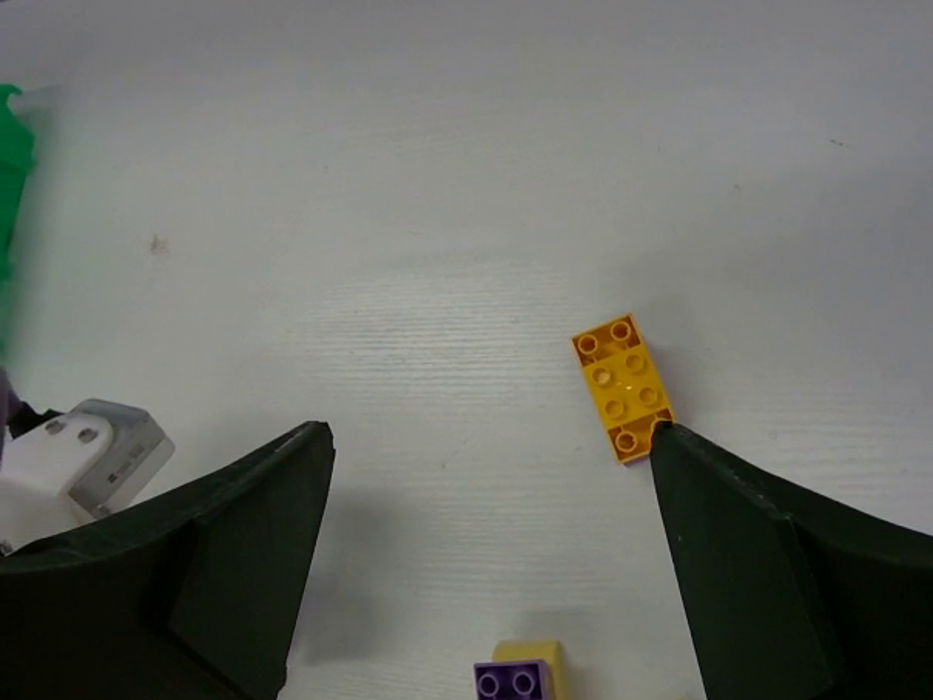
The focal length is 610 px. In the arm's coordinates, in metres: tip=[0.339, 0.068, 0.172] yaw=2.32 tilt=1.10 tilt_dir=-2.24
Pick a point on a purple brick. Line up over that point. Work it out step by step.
Purple brick: pixel (512, 688)
Spot straight below the gripper: (591, 463)
Offset right in the image ≈ -0.034 m
Offset up in the image ≈ -0.100 m
Image right, in the arm's axes = (cos(yaw), sin(yaw)) = (cos(2.32), sin(2.32)) = (-0.681, 0.732)
Image up, in the arm's axes = (-sin(yaw), cos(yaw)) = (-0.732, -0.681)
Move = offset right · image right + offset up · image up = -0.034 · (-0.681, 0.732) + (-0.100) · (-0.732, -0.681) = (0.096, 0.043) m
Target = tip + move = (0.339, 0.068) + (0.096, 0.043) = (0.435, 0.111) m
Length of the move = √(0.096² + 0.043²) = 0.105 m
Already lined up (within 0.02 m)? 0.105 ≥ 0.02, so no
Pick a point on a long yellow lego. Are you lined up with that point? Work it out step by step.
Long yellow lego: pixel (622, 376)
Spot straight below the gripper: (591, 463)
Offset right in the image ≈ 0.021 m
Offset up in the image ≈ 0.036 m
Image right, in the arm's axes = (cos(yaw), sin(yaw)) = (cos(2.32), sin(2.32)) = (-0.681, 0.732)
Image up, in the arm's axes = (-sin(yaw), cos(yaw)) = (-0.732, -0.681)
Move = offset right · image right + offset up · image up = 0.021 · (-0.681, 0.732) + 0.036 · (-0.732, -0.681) = (-0.041, -0.009) m
Target = tip + move = (0.339, 0.068) + (-0.041, -0.009) = (0.298, 0.059) m
Length of the move = √((-0.041)² + (-0.009)²) = 0.042 m
Lined up (within 0.02 m)? 0.042 ≥ 0.02, so no
